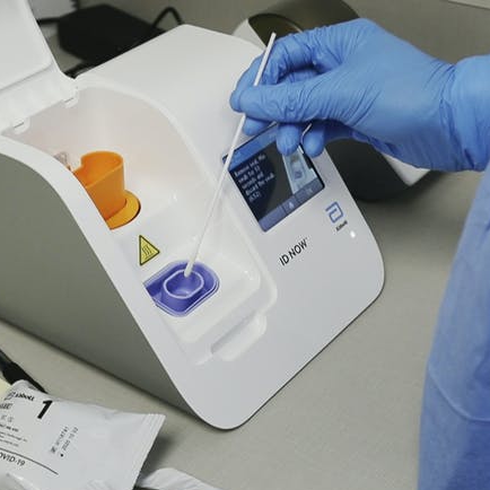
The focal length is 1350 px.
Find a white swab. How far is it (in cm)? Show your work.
Position in the image: (227, 160)
Endpoints: (186, 276), (274, 32)
Apparent span = sqrt((274 - 186)**2 + (276 - 32)**2) = 259 px
Actual span ~ 14.7 cm
Distance = focal length * actual span / apparent span = 1350 * 14.7 / 259 = 76.6 cm
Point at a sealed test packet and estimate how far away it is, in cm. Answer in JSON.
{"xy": [37, 446], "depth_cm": 70.0}
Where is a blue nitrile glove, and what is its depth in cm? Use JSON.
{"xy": [379, 96], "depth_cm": 77.3}
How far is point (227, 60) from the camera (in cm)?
80.5
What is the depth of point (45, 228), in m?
0.73
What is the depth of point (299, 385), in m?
0.77
